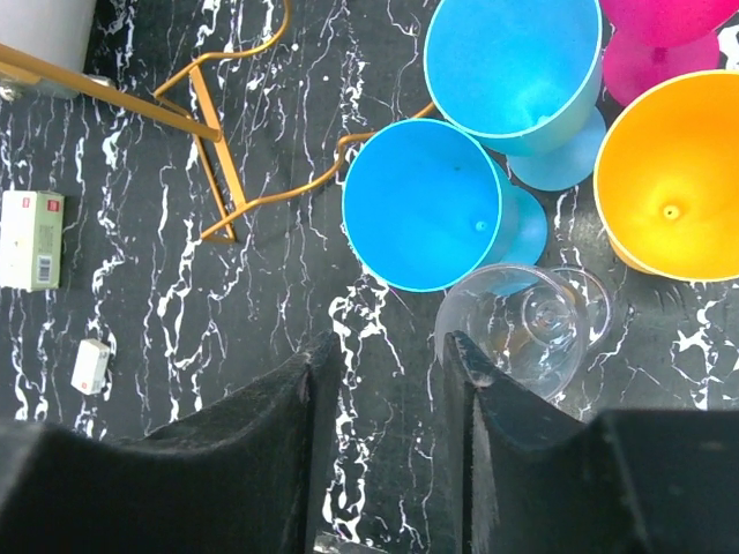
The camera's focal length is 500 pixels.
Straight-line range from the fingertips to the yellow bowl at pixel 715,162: 8.3 in.
